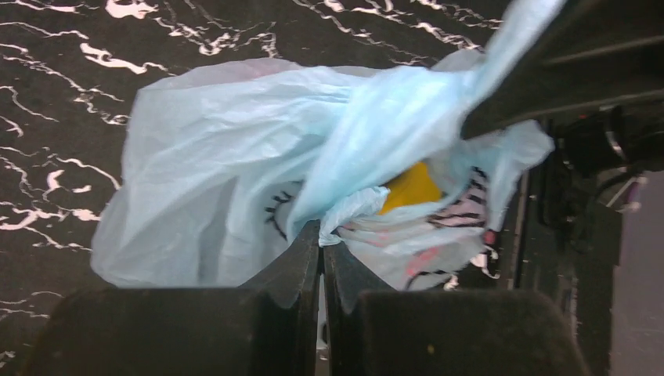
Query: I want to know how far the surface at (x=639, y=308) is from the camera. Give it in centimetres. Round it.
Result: 38 centimetres
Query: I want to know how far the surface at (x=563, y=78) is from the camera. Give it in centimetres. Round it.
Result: 13 centimetres
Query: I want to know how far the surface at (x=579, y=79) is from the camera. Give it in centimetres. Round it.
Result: 13 centimetres
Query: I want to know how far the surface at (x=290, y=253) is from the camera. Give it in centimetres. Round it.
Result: 11 centimetres
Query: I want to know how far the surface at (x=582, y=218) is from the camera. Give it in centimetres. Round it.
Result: 38 centimetres
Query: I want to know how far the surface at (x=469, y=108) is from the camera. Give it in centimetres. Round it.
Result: 13 centimetres
